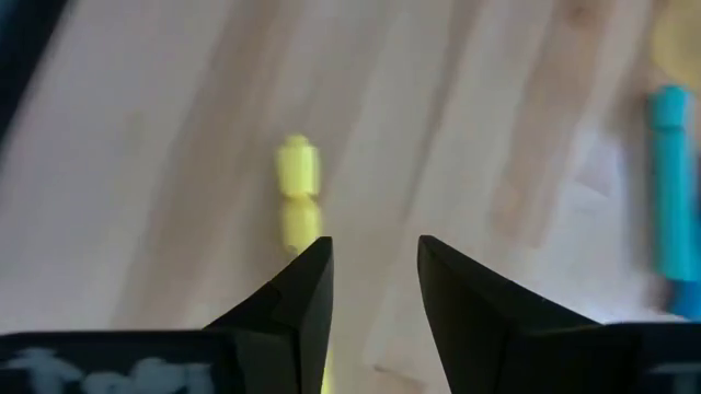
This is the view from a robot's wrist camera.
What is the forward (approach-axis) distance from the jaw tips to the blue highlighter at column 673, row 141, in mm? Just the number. 128
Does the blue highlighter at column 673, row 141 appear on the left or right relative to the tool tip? right
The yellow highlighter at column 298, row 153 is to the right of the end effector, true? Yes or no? no
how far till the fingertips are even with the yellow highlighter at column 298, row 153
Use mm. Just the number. 76
